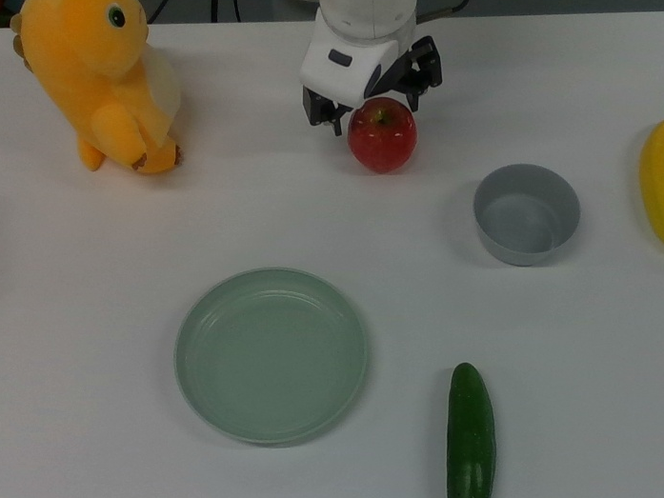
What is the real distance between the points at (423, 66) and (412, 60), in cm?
1.4
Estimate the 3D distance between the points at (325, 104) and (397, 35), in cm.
17.3
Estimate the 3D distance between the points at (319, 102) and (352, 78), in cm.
12.8
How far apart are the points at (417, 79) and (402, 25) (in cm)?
17.0
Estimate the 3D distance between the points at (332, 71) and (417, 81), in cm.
18.7
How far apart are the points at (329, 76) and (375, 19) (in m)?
0.07
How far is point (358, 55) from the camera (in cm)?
76.1
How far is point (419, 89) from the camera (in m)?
0.93
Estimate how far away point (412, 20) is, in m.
0.77
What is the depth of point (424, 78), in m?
0.93
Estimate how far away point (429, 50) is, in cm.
87.6
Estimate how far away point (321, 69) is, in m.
0.77
